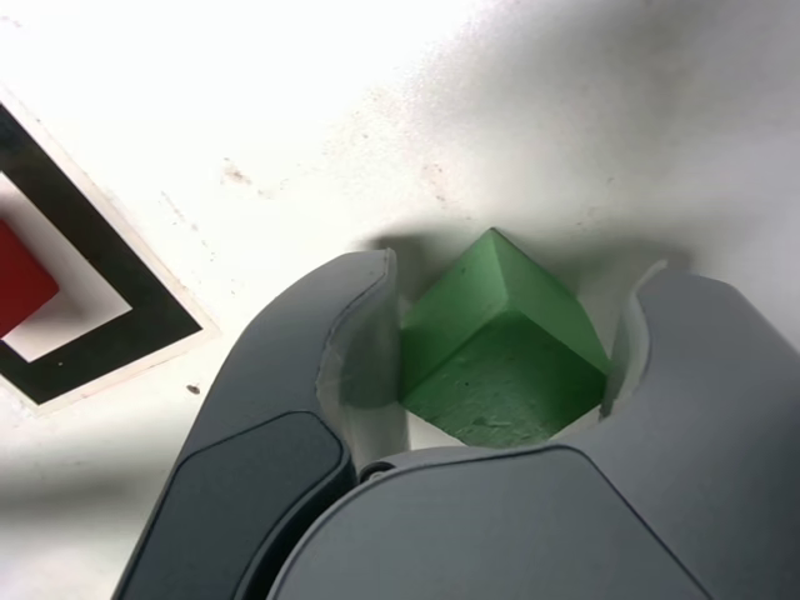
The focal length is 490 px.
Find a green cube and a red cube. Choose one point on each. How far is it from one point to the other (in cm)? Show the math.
Green cube: pixel (506, 363), depth ≈ 10.9 cm
Red cube: pixel (29, 286), depth ≈ 16.1 cm
Gap across the image ≈ 14.8 cm
Depth gap = 16.1 - 10.9 = 5.2 cm
Straight-line distance = √(gap across the image² + depth gap²) = √(14.8² + 5.2²) = 15.7 cm
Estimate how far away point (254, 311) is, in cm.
16.8
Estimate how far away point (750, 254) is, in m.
0.138
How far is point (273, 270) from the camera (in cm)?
15.8
